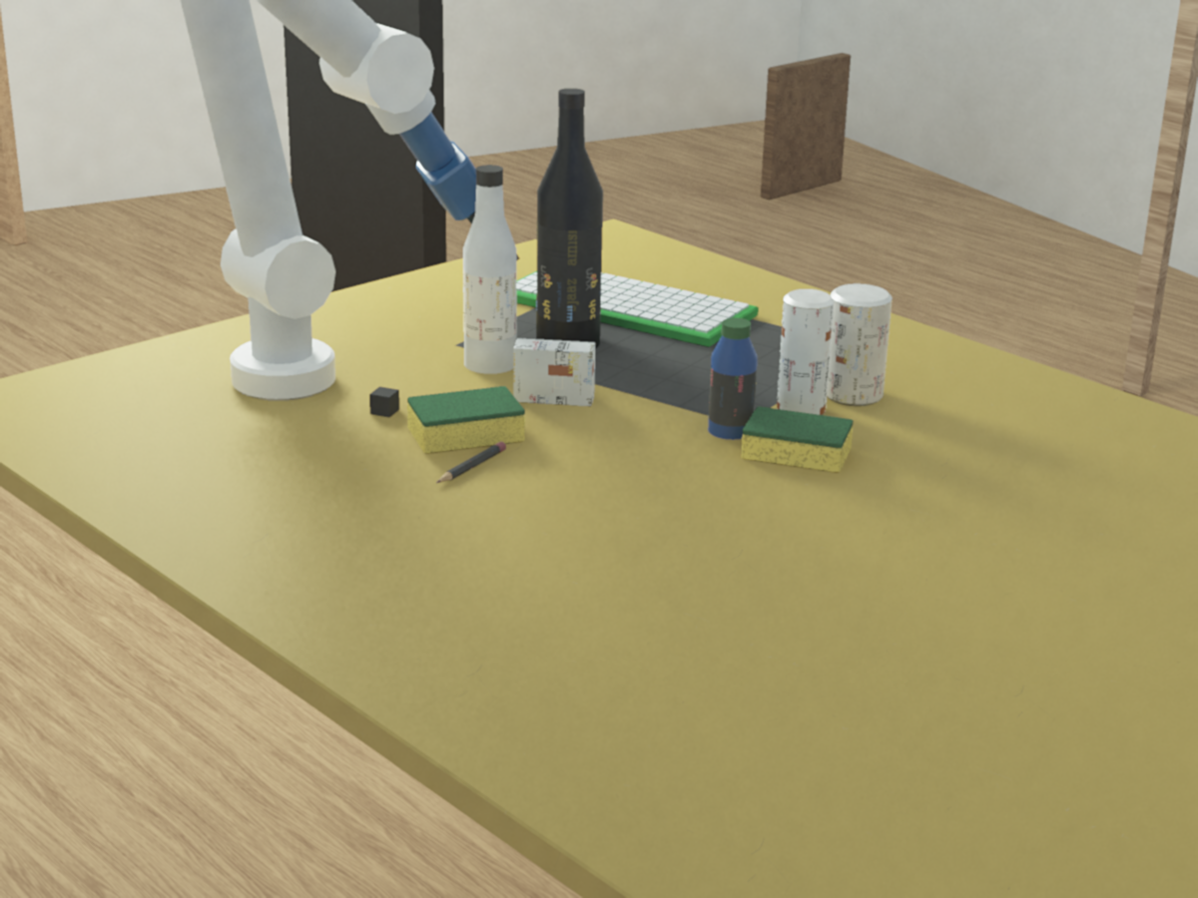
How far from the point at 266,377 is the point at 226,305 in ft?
8.436

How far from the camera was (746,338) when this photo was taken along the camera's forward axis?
189.7 cm

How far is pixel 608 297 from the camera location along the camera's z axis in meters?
2.272

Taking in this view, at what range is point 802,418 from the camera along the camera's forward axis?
74.77 inches

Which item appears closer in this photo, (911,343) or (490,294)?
(490,294)

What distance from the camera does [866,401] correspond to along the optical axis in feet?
6.603

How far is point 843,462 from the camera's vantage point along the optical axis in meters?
1.868

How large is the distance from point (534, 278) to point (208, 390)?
491 mm

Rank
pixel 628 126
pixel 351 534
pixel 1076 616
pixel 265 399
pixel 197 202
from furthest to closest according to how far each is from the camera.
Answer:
1. pixel 628 126
2. pixel 197 202
3. pixel 265 399
4. pixel 351 534
5. pixel 1076 616

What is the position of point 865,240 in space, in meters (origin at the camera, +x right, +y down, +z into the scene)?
(0.734, -0.574, 5.055)

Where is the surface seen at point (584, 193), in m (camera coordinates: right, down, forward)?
(-0.016, -0.289, 2.069)

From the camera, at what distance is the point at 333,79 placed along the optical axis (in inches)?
79.47

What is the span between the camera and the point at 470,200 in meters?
2.095

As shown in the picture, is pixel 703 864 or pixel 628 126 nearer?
pixel 703 864

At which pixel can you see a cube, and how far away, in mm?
(384,401), 1957 mm

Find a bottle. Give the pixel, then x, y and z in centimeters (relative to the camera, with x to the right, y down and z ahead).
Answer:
(489,279), at (-12.1, -18.8, 203.5)

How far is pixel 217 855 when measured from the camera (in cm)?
250.5

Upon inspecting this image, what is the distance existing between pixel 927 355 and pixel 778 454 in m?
0.377

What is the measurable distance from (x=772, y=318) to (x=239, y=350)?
2.156 ft
